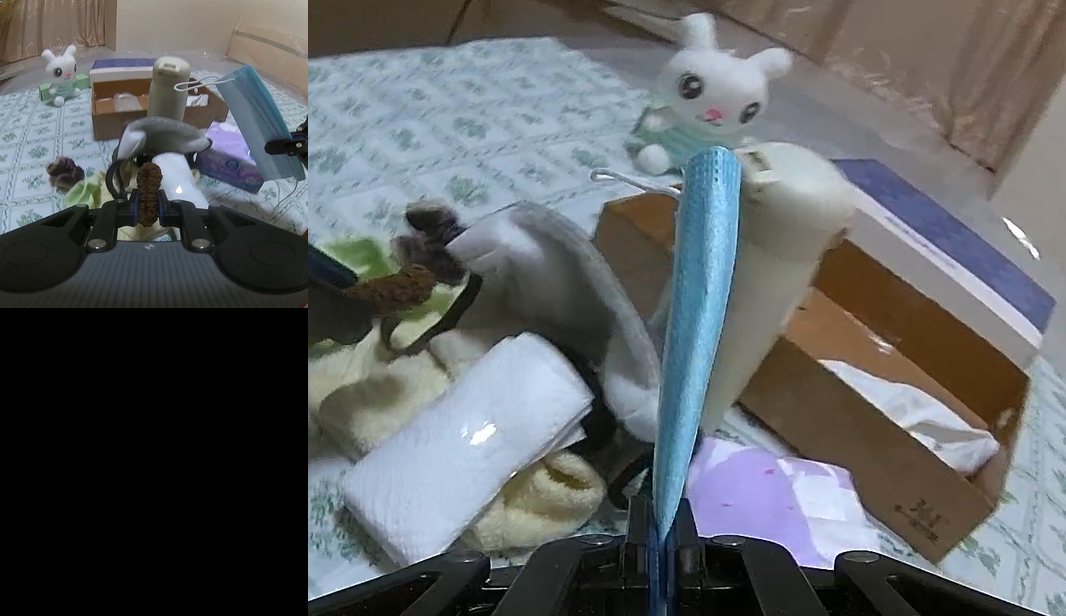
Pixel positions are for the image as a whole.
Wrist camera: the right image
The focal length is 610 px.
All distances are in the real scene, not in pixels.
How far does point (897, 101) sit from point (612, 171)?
1.736m

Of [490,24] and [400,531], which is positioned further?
[490,24]

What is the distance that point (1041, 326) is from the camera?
24.49 inches

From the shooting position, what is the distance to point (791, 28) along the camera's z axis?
2.117m

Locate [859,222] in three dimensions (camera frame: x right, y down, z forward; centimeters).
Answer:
(19.4, -9.9, 66.0)

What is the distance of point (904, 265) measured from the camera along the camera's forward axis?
0.635 metres

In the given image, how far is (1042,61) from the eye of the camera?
163.5 centimetres

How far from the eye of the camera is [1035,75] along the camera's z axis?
5.459ft

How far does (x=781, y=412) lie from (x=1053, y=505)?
292 mm

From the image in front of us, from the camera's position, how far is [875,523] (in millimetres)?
362

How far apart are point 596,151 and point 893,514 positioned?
481 millimetres

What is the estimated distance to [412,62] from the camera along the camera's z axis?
668mm

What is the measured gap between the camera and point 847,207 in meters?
0.274

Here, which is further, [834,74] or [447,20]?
[834,74]

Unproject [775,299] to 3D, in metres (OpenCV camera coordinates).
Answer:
(0.042, -0.005, 0.291)

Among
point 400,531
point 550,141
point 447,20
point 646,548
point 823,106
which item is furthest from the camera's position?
point 447,20

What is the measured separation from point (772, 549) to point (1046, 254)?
4.408 ft
